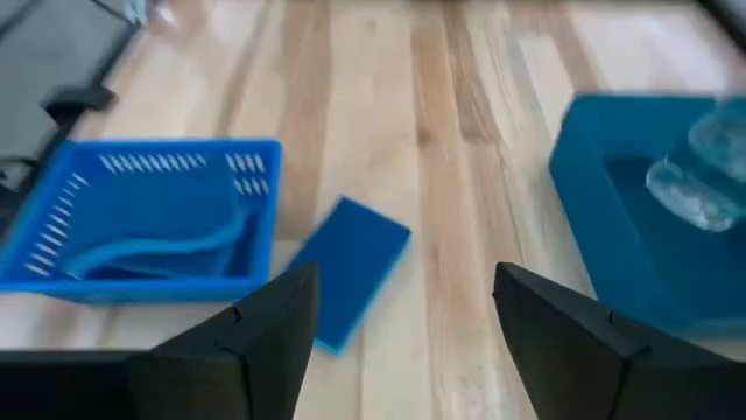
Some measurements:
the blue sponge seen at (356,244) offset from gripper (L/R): Left by 24 mm
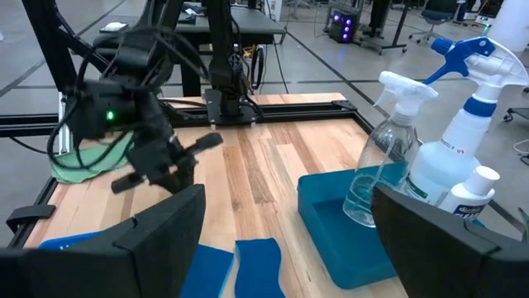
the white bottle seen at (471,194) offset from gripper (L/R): Right by 255 mm
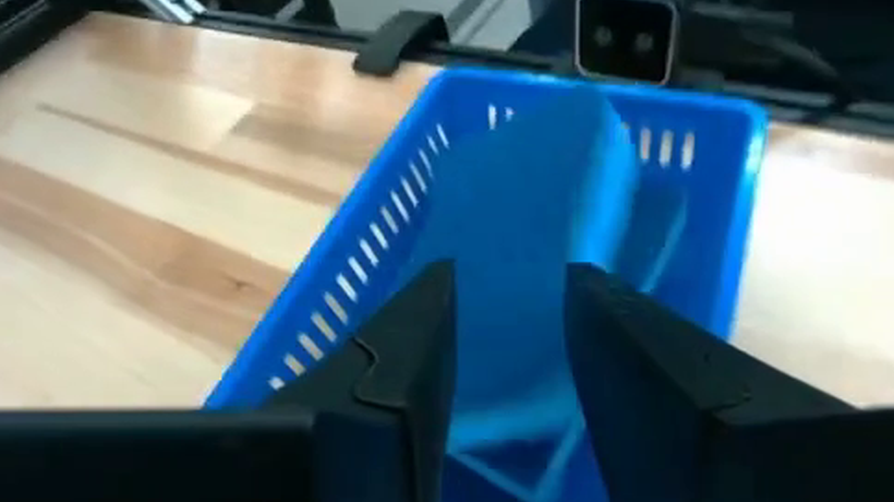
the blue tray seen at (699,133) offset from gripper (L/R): Right by 65 mm
